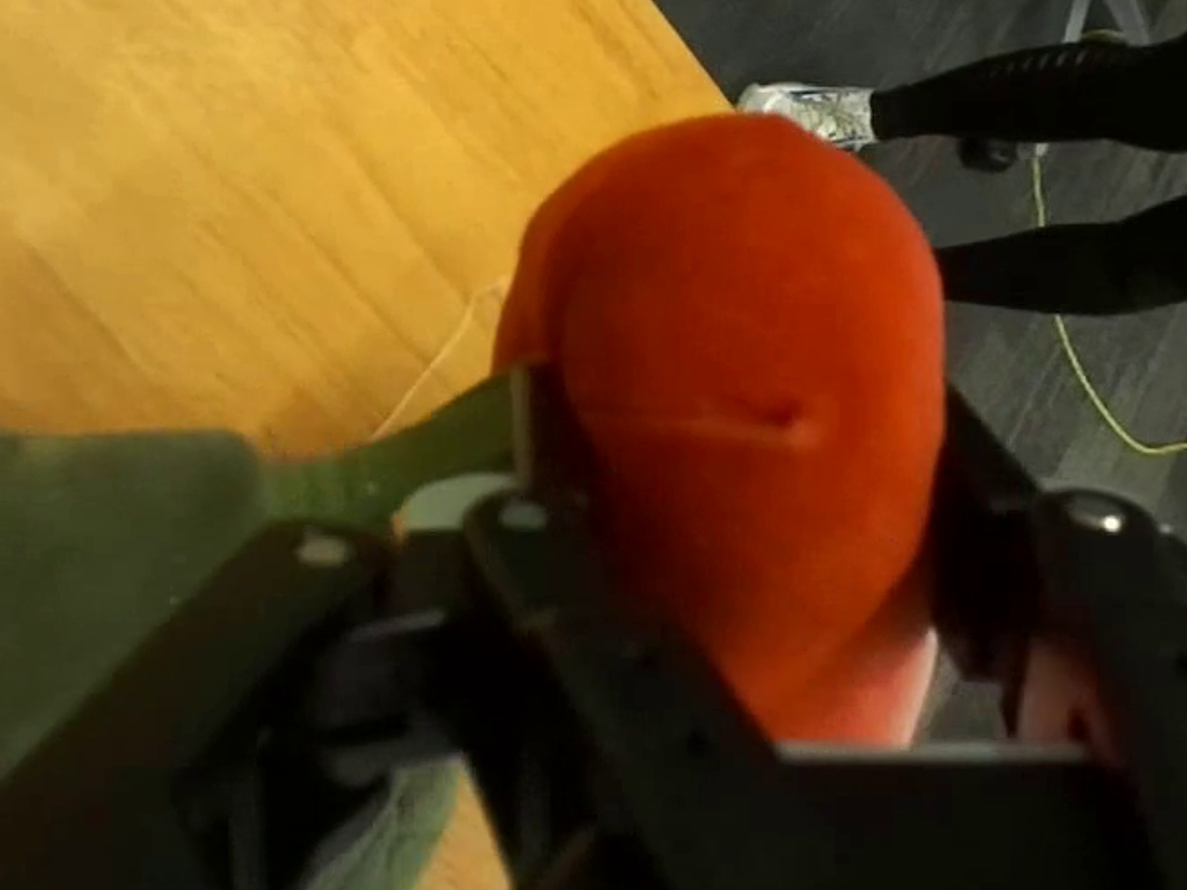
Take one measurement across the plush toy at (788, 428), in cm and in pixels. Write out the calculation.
Real size ≈ 3.9 cm
Edges: (578, 419), (940, 435)
Size in pixels = √((940 − 578)² + (435 − 419)²) = 362 px
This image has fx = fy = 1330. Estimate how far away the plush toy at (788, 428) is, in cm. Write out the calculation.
Depth = focal length × real size ÷ size in pixels = 1330 × 3.9 ÷ 362 = 14.3 cm
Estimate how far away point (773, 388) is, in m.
0.141
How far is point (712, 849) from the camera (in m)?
0.076
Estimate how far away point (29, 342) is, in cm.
21.7
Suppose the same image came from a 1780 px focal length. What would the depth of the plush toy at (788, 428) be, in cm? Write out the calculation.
Depth = focal length × real size ÷ size in pixels = 1780 × 3.9 ÷ 362 = 19.2 cm
